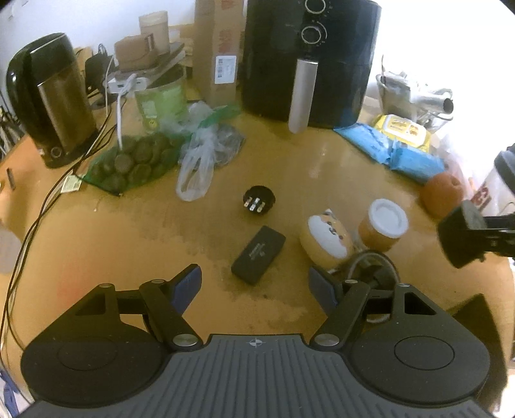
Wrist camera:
To pick up the round plug adapter, how wide is it across, in metres? No need to be exact. Number only.
=> 0.04
Tell which is farther away: the round plug adapter or the capped jar.
=> round plug adapter
